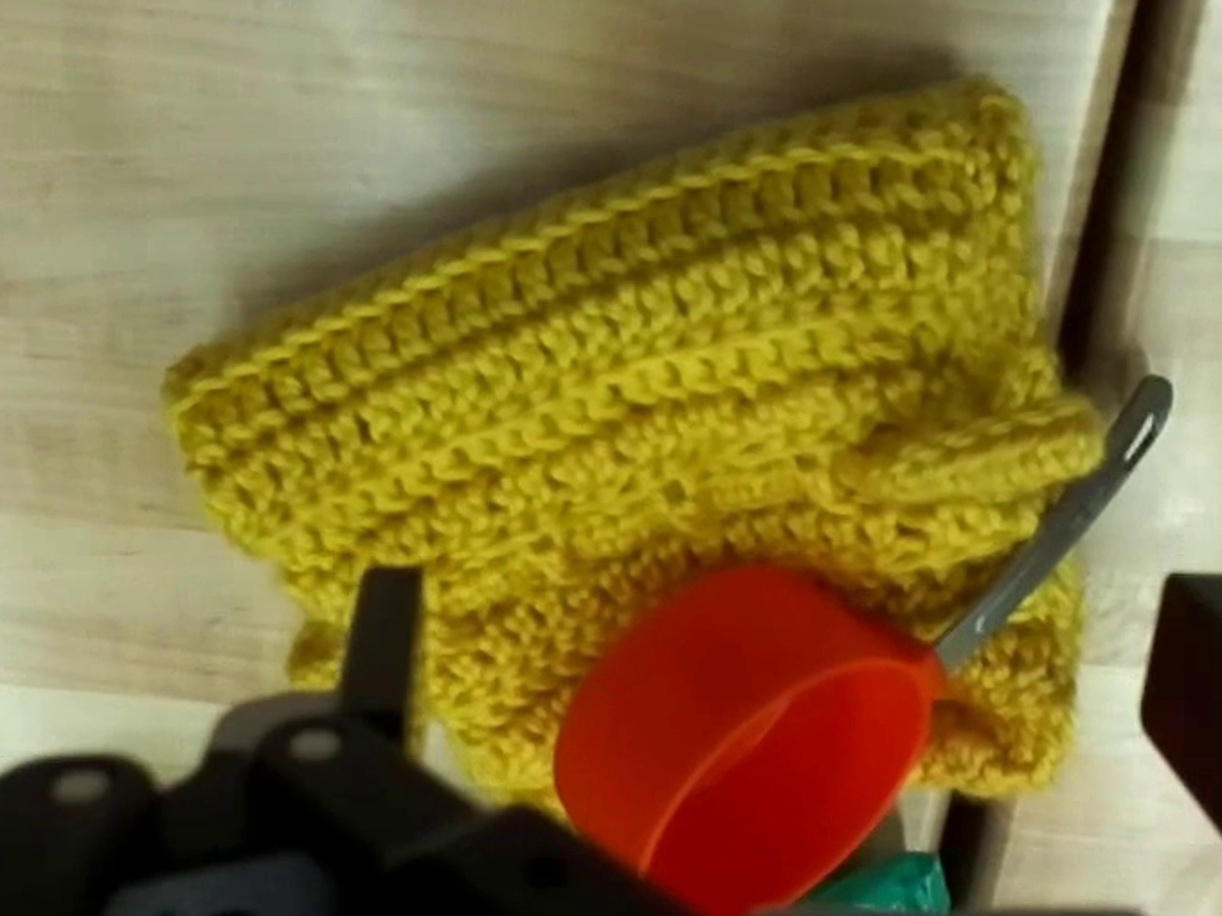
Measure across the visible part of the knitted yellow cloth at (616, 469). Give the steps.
Physical size ≈ 15.3 cm
Endpoints: (303, 609), (1033, 285)
Size in the image = √((1033 - 303)² + (609 - 285)²) = 799 px
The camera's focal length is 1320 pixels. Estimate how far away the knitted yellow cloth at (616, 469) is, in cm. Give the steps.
Depth = focal length × physical size / size in the image = 1320 × 15.3 / 799 = 25.3 cm
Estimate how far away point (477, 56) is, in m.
0.270
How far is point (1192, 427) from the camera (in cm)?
28.7
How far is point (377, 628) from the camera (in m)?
0.140
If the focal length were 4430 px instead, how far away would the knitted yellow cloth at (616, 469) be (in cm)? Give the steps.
Depth = focal length × physical size / size in the image = 4430 × 15.3 / 799 = 84.8 cm
